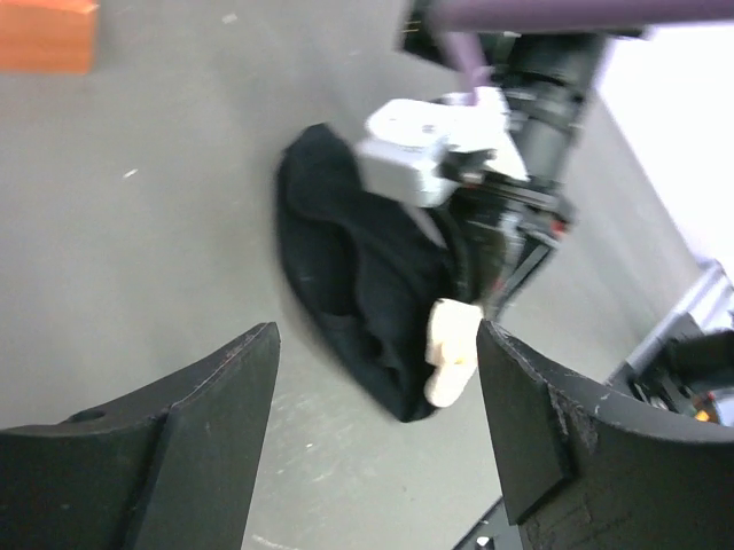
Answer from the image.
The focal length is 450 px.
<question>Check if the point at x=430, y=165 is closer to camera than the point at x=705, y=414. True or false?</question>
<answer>true</answer>
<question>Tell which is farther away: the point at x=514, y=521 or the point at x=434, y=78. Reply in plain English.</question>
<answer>The point at x=434, y=78, it's more distant.</answer>
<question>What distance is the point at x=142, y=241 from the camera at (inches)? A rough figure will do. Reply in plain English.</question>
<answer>It's roughly 9 in from the lens.</answer>
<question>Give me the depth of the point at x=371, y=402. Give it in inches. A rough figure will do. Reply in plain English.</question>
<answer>It's 11 in away.</answer>
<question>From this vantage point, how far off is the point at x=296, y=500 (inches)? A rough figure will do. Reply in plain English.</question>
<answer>The camera is 9 in from the point at x=296, y=500.</answer>
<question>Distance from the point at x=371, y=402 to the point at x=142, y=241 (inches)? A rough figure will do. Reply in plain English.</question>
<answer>It's about 6 in.</answer>
